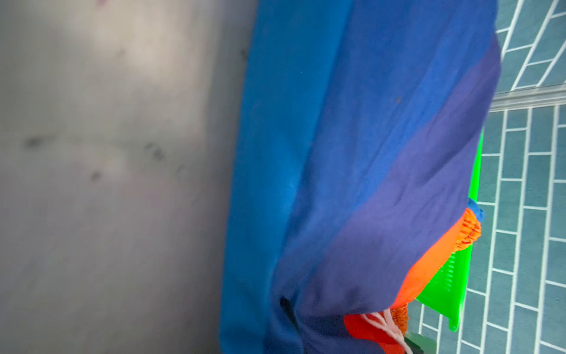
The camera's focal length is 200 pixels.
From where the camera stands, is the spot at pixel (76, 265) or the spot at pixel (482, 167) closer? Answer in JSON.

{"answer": "spot at pixel (76, 265)"}

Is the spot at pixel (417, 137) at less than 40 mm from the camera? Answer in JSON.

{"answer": false}

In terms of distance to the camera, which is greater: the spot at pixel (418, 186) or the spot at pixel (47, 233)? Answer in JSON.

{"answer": "spot at pixel (418, 186)"}

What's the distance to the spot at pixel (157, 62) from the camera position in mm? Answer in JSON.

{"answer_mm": 50}

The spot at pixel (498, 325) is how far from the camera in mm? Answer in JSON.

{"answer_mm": 500}

